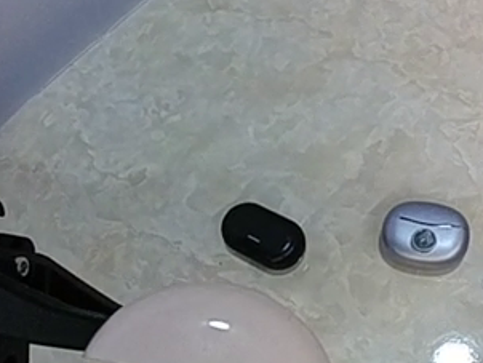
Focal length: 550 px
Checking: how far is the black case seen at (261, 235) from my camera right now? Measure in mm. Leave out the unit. 391
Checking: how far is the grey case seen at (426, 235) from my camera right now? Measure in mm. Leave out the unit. 354
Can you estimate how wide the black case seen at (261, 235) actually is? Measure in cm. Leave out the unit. 4.2
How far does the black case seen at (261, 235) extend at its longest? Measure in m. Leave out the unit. 0.066
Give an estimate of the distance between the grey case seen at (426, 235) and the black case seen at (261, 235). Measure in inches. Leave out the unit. 4.6
